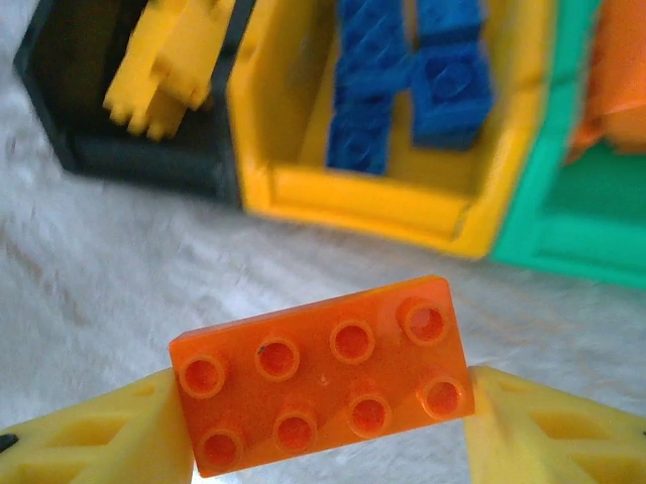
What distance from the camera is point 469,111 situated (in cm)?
18.1

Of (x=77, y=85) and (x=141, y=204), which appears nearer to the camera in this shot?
(x=77, y=85)

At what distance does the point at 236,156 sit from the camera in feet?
0.609

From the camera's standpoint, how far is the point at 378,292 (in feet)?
0.284

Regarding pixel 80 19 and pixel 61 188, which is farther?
pixel 61 188

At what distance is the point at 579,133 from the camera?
0.176 meters

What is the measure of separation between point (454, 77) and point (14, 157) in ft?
0.996

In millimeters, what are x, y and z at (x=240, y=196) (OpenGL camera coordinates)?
(-43, 24, -201)

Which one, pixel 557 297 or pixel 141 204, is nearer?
pixel 557 297

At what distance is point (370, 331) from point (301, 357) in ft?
0.054

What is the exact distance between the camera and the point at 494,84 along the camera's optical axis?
179mm

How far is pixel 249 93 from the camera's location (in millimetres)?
165

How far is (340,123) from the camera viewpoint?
0.209 meters

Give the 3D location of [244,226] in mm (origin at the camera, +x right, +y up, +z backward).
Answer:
(-48, 10, -236)

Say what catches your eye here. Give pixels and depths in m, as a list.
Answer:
- orange-red brick (323, 375): 0.086 m
- green bin (565, 227): 0.158 m
- black bin (141, 160): 0.213 m

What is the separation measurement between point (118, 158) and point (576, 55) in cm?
21.9

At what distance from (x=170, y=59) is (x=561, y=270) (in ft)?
0.709

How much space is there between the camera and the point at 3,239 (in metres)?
0.268
